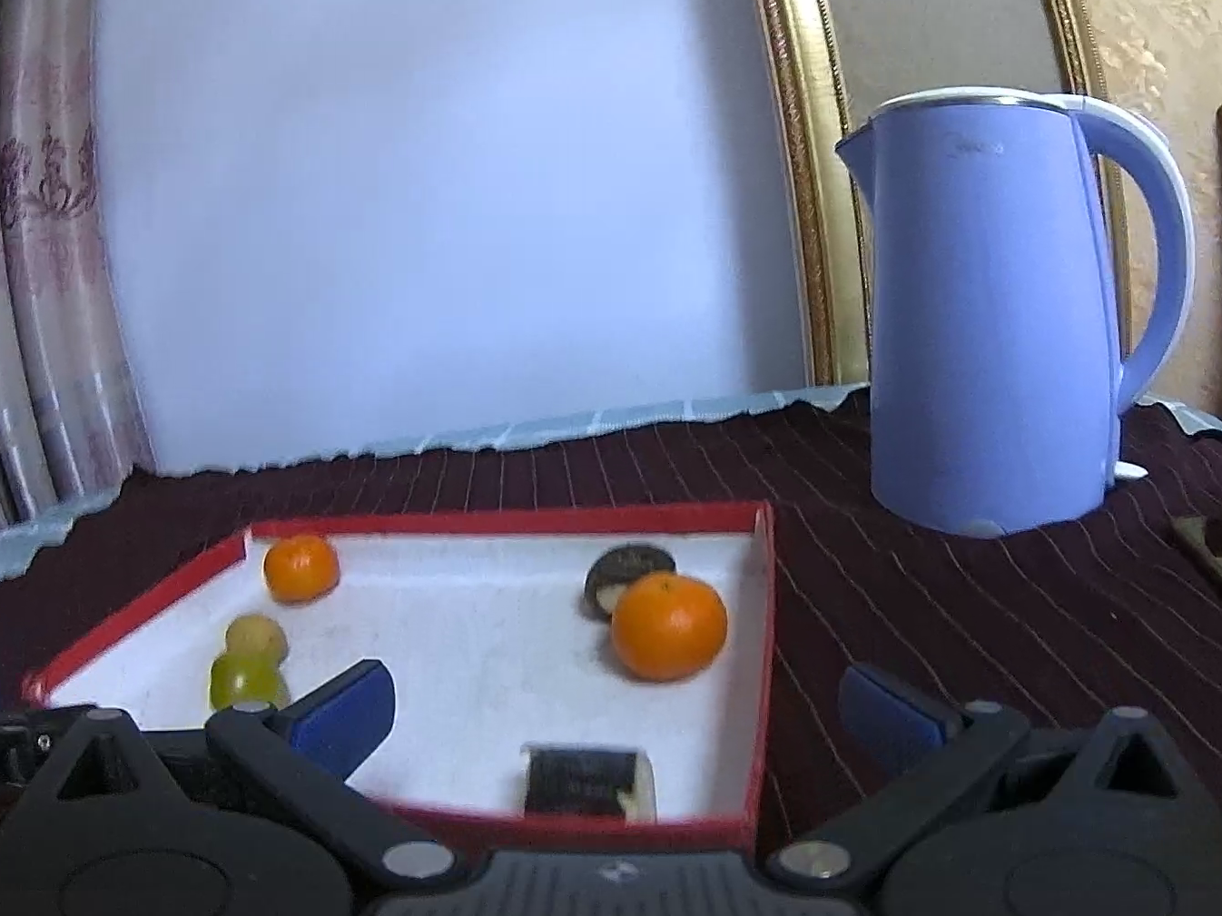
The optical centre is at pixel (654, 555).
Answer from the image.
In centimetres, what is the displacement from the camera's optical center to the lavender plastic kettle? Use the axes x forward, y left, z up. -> (29.0, -19.0, 5.8)
